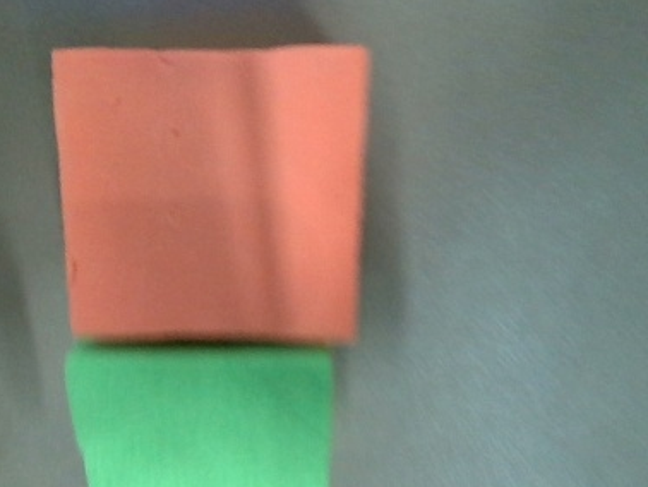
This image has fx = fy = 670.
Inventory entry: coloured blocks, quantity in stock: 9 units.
Which has the larger distance to the camera, the point at (x=583, y=199) or the orange block at (x=213, y=194)?

point at (x=583, y=199)

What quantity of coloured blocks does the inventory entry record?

9 units

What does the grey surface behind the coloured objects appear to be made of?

Possibly brushed metal

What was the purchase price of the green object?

The photo cannot show its price.

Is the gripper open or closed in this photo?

The gripper is not visible, so its state cannot be determined.

